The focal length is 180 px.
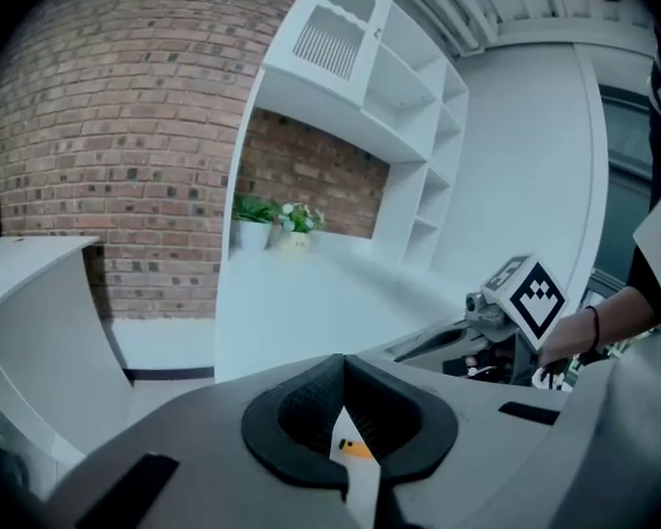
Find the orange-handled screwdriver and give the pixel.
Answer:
(356, 447)

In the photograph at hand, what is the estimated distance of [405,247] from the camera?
30.55 inches

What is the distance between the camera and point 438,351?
0.15 metres

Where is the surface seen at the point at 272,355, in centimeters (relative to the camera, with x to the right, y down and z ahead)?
(-7.1, 10.9, 19.4)

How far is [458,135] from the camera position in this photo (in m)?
0.73

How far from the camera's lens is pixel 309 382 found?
7.4 cm

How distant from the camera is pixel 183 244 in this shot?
1.943ft

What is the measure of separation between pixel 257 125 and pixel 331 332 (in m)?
0.77

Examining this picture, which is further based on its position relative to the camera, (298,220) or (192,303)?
(192,303)

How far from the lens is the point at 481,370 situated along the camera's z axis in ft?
0.38

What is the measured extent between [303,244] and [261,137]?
0.46m

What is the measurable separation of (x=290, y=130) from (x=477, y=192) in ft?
3.75

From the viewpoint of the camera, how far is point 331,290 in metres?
0.41

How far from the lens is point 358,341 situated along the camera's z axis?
0.832ft

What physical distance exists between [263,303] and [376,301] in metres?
0.25

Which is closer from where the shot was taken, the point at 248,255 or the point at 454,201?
the point at 248,255

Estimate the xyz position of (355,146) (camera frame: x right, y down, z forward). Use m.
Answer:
(0.118, -0.589, 0.788)

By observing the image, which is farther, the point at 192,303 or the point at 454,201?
the point at 454,201
